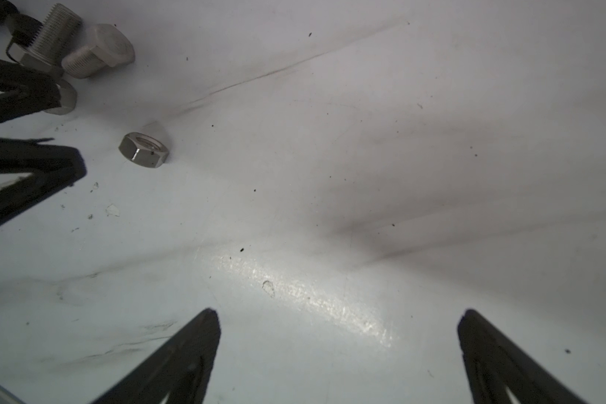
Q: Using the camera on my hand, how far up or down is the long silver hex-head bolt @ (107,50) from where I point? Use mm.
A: up by 87
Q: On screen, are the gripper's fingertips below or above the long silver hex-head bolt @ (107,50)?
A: Below
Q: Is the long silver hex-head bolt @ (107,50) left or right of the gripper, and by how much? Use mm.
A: left by 153
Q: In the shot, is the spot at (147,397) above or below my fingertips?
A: Below
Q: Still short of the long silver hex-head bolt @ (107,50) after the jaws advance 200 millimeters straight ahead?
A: No
